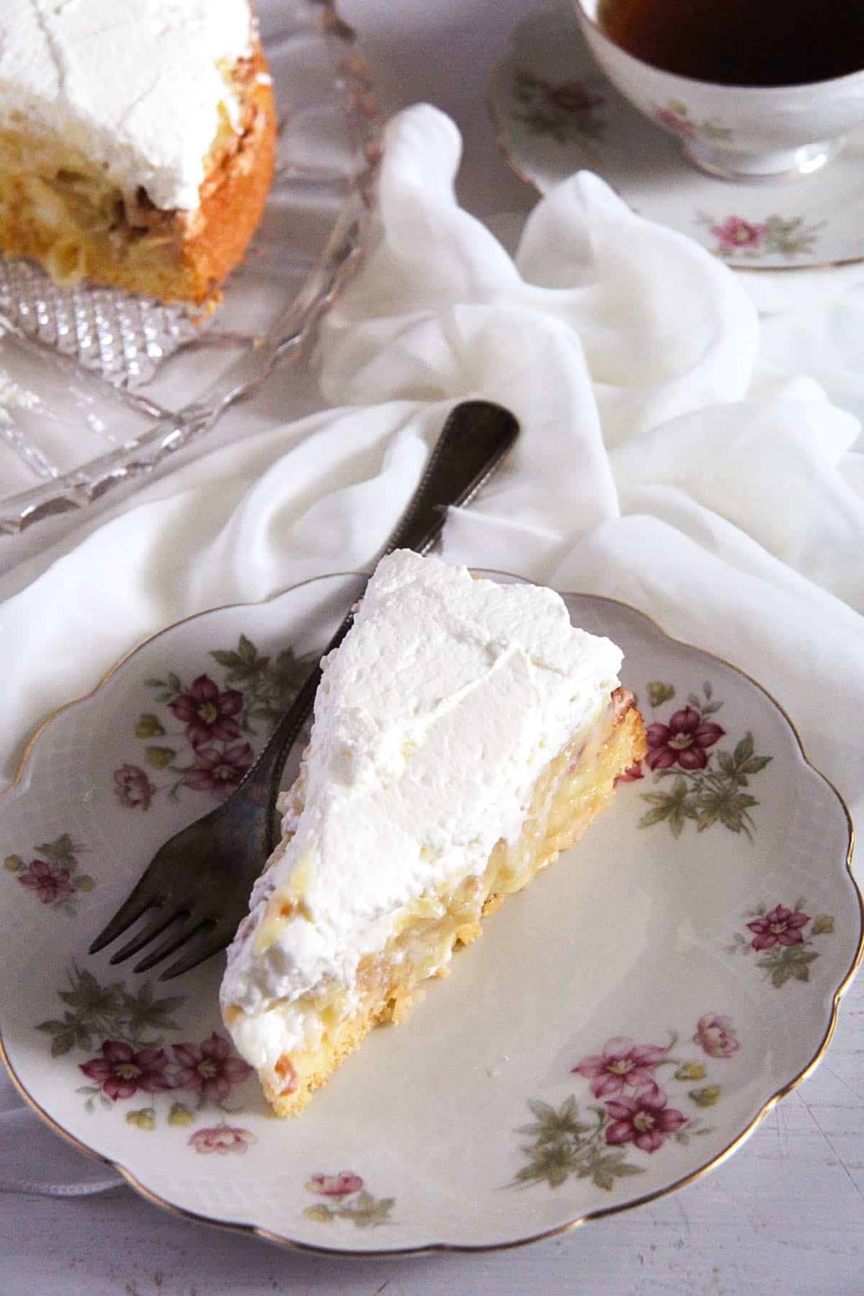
### Would you say the fork handle seen at (417,533) or the slice of apple cake seen at (420,808) is farther from the camera? Answer in a sentence.
Checking the fork handle seen at (417,533) against the slice of apple cake seen at (420,808), the farther from the camera turns out to be the fork handle.

### What is the true length of the slice of apple cake seen at (420,808), not its size in pixels (meters)? Answer in a sentence.
The longest measurement of the slice of apple cake seen at (420,808) is around 0.114 m.

### The fork handle seen at (417,533) and the slice of apple cake seen at (420,808): distance (meters)? Answer in a sentence.
The Euclidean distance from the fork handle seen at (417,533) to the slice of apple cake seen at (420,808) measures 0.106 m.

